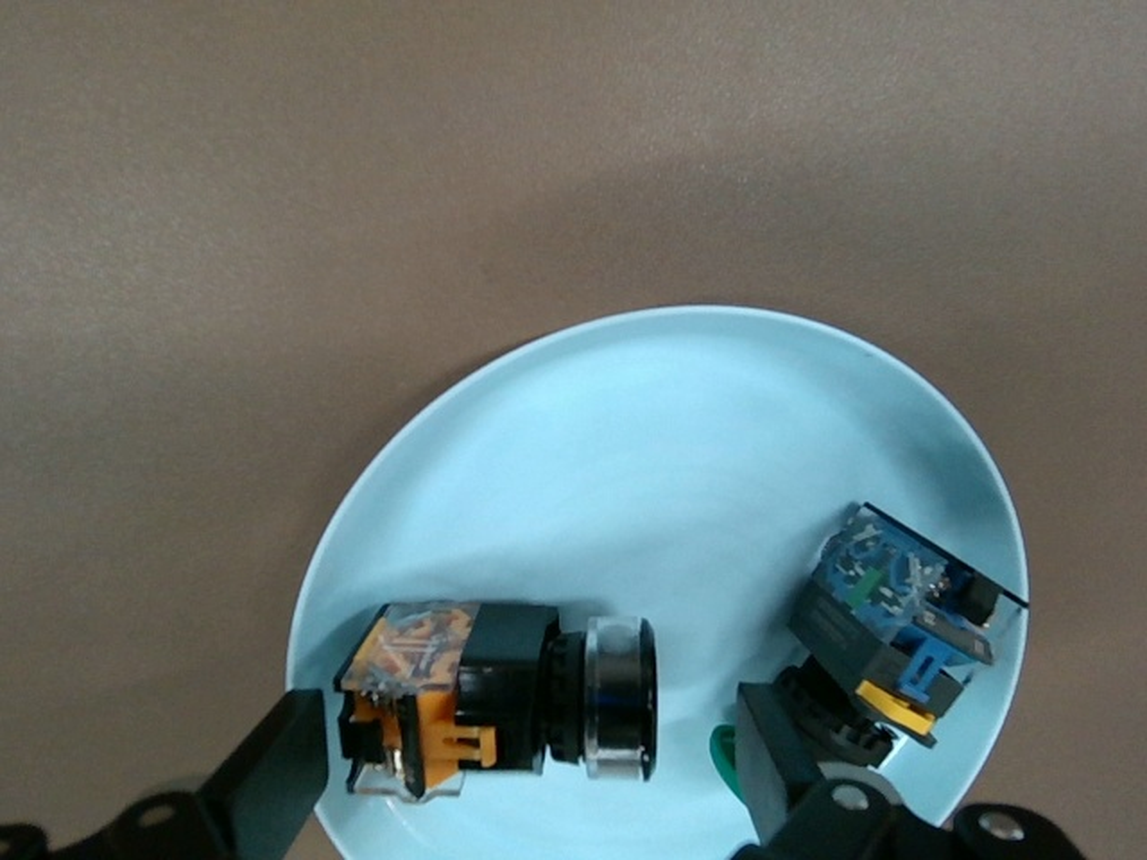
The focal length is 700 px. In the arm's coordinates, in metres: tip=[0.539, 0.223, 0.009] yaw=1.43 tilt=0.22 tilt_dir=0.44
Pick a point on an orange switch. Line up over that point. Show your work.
Orange switch: pixel (493, 699)
Spot straight below the gripper: (535, 700)
Error right in the picture ~ -0.009 m
Error up in the picture ~ 0.012 m
Picture right, in the arm's axes = (cos(yaw), sin(yaw)) = (cos(1.43), sin(1.43)) = (0.140, 0.990)
Picture up, in the arm's axes = (-sin(yaw), cos(yaw)) = (-0.990, 0.140)
Move = error right * picture right + error up * picture up = -0.009 * (0.140, 0.990) + 0.012 * (-0.990, 0.140) = (-0.013, -0.007) m
Goal = tip + move = (0.539, 0.223) + (-0.013, -0.007) = (0.526, 0.216) m
Length of the move = sqrt((-0.013)**2 + (-0.007)**2) = 0.015 m
Lined up to begin with (within 0.02 m)? 0.015 < 0.02, so yes
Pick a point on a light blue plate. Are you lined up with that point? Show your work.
Light blue plate: pixel (664, 448)
Spot straight below the gripper: (535, 700)
Error right in the picture ~ 0.036 m
Error up in the picture ~ 0.054 m
Picture right, in the arm's axes = (cos(yaw), sin(yaw)) = (cos(1.43), sin(1.43)) = (0.140, 0.990)
Picture up, in the arm's axes = (-sin(yaw), cos(yaw)) = (-0.990, 0.140)
Move = error right * picture right + error up * picture up = 0.036 * (0.140, 0.990) + 0.054 * (-0.990, 0.140) = (-0.048, 0.043) m
Goal = tip + move = (0.539, 0.223) + (-0.048, 0.043) = (0.491, 0.266) m
Length of the move = sqrt((-0.048)**2 + 0.043**2) = 0.064 m
Lined up (within 0.02 m)? 0.064 >= 0.02, so no
